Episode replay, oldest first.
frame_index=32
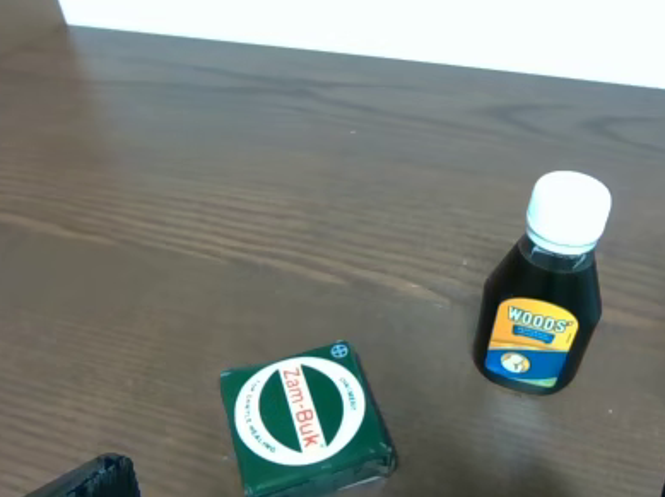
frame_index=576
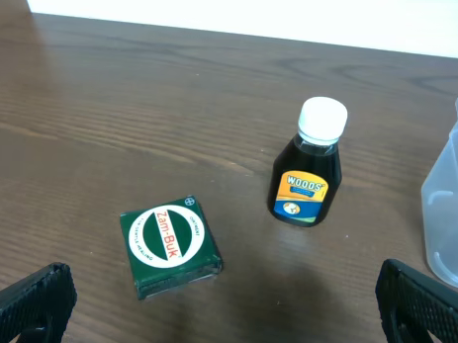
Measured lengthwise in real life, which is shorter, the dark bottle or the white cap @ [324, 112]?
The white cap
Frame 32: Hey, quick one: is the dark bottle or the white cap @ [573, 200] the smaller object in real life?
The white cap
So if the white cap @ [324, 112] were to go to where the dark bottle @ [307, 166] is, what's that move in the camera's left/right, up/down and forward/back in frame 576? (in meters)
0.006 m left / 0.036 m down / 0.021 m forward
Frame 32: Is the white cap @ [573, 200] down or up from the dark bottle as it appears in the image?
Up
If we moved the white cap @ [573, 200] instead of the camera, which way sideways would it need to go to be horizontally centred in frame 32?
Left
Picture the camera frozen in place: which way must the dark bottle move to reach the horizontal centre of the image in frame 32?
Left
